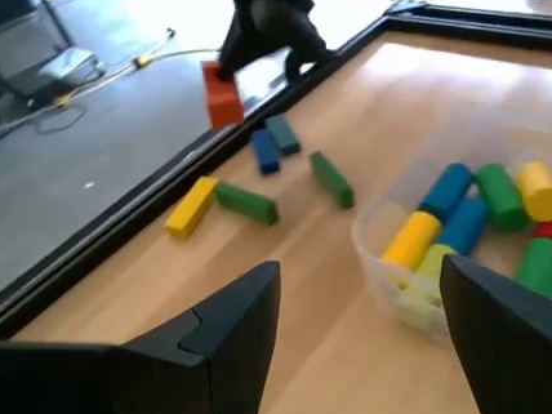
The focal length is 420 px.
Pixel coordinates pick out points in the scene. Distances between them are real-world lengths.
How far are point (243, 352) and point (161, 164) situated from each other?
215.1 cm

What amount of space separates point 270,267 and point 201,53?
3189 mm

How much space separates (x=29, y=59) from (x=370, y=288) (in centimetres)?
365.3

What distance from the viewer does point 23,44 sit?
3303 mm

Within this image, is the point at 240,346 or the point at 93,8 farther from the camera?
the point at 93,8

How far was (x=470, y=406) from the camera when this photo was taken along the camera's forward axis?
26.6cm

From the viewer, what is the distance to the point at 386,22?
0.687 m

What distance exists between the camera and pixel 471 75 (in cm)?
54.5

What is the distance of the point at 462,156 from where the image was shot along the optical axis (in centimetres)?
42.5

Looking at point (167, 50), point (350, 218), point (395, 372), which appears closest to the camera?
point (395, 372)

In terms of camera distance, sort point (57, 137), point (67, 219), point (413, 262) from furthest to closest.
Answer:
point (57, 137) > point (67, 219) > point (413, 262)

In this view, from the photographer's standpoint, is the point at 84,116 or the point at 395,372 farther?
the point at 84,116

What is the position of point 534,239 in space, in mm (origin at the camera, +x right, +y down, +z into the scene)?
(203, 25, 310)

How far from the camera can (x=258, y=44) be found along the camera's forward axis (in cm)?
36.4

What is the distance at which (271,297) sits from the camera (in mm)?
90

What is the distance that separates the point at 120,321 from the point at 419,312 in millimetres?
259

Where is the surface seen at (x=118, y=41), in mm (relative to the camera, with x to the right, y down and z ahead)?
(-1278, -1346, 3483)

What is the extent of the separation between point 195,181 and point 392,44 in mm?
395

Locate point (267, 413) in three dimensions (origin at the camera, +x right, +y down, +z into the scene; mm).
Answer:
(-5, 146, 296)

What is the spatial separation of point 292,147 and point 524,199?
0.261 metres

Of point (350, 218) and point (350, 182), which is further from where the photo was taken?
point (350, 182)

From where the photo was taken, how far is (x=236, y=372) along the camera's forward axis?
6.9 centimetres

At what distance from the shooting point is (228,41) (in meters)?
0.371
